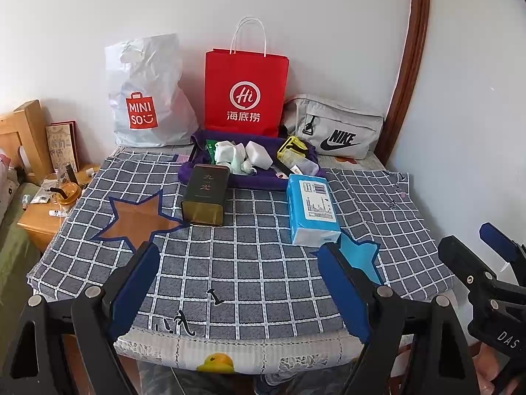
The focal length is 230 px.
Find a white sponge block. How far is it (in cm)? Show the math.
Location: (257, 154)
Opposite edges: (248, 142), (267, 169)
Apparent span = sqrt((267 - 248)^2 + (169 - 142)^2) = 33 px
True span: about 9.1 cm
Distance = focal length * true span / apparent span = 230 * 9.1 / 33 = 63.4 cm
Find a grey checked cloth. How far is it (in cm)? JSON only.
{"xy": [237, 279], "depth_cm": 35.4}
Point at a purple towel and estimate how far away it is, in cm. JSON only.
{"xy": [265, 179], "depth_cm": 51.8}
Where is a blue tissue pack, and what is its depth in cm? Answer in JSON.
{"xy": [313, 219], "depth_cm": 39.9}
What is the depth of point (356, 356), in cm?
25.1
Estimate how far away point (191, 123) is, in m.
0.64
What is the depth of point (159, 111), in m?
0.54
